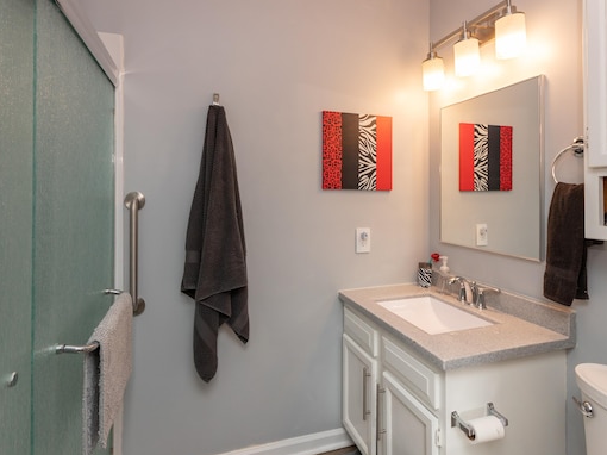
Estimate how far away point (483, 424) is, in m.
1.04
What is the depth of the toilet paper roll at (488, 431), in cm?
98.8
